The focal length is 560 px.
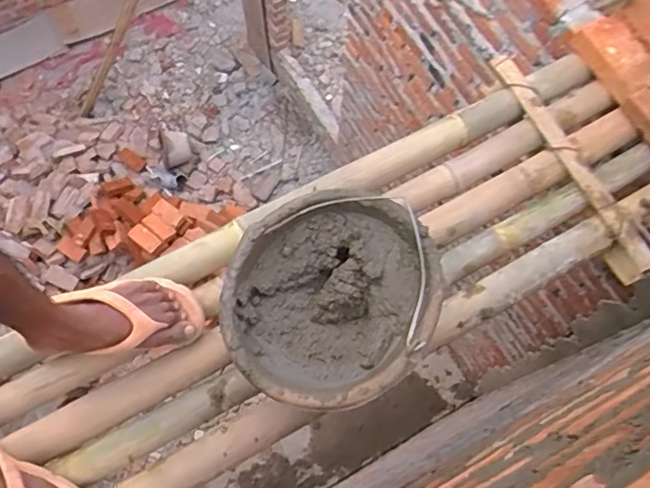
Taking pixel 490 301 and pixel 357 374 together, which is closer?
pixel 357 374

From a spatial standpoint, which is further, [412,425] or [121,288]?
[412,425]

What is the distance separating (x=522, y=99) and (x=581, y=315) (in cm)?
85.4

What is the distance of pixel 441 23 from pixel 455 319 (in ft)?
3.452

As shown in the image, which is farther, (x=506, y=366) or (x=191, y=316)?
(x=506, y=366)

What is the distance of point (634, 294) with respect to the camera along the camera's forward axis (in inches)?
54.77

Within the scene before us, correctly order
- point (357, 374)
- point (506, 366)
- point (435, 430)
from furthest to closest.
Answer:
point (435, 430) → point (506, 366) → point (357, 374)

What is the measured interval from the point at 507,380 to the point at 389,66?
1.298 m

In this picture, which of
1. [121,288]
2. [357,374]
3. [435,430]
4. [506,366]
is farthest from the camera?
[435,430]

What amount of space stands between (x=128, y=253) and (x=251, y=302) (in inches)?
88.32

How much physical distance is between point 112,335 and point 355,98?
71.77 inches

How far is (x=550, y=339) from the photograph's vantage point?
186.9 cm

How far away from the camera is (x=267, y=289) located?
0.752 metres

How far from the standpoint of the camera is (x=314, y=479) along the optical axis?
8.379ft

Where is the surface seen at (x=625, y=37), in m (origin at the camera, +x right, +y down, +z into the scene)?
(0.548, -0.377, 1.039)

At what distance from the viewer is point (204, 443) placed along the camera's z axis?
803 millimetres

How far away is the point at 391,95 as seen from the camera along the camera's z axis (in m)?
2.067

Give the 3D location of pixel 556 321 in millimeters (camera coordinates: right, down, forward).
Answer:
(725, 242, 1770)

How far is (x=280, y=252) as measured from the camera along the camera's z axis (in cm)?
76.1

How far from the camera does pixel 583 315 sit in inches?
63.95

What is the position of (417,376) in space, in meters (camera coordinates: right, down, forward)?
(0.464, 0.667, 2.802)

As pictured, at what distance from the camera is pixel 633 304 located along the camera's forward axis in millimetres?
1410

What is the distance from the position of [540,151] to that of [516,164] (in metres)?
0.046
